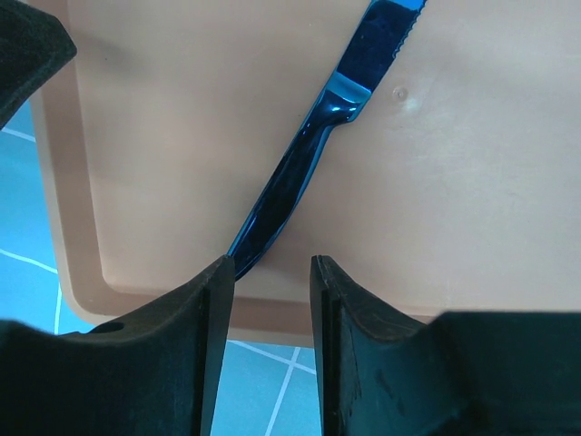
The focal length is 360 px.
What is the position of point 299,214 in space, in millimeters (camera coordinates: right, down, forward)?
(4, -3, 175)

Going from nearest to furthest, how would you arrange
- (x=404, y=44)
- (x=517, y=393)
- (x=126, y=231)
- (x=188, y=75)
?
1. (x=517, y=393)
2. (x=404, y=44)
3. (x=188, y=75)
4. (x=126, y=231)

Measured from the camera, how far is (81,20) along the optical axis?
17.3cm

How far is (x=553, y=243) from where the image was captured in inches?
6.11

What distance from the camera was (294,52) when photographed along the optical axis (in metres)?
0.158

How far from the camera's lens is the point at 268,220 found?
175 mm

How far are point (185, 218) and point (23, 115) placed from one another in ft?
0.400

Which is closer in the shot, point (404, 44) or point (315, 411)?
point (404, 44)

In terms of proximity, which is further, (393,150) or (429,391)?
(393,150)

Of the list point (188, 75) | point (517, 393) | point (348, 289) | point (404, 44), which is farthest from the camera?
point (188, 75)

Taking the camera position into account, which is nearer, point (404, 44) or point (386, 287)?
point (404, 44)

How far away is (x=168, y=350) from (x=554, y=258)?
0.166m

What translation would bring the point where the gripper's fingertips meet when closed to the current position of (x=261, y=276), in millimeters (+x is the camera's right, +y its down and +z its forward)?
(-7, 12, 38)

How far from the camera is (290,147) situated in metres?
0.167

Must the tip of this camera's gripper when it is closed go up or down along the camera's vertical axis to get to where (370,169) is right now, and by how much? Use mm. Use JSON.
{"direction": "up", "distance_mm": 40}

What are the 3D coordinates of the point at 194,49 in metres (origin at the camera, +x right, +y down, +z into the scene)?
(-0.045, -0.081, 0.167)

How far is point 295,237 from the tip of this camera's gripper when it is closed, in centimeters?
3.2

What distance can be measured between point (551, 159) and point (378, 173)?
0.071 m

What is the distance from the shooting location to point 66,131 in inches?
7.03

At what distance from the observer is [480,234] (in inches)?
6.31

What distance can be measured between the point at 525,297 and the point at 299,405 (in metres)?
0.143

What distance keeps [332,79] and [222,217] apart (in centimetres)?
8.5

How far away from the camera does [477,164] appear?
0.504 ft

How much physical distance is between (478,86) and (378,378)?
13.8 cm

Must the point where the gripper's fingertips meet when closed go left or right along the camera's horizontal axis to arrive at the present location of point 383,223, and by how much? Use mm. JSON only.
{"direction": "right", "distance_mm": 52}

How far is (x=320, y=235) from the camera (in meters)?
0.175

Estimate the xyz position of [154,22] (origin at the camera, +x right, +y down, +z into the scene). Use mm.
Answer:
(-65, -94, 167)
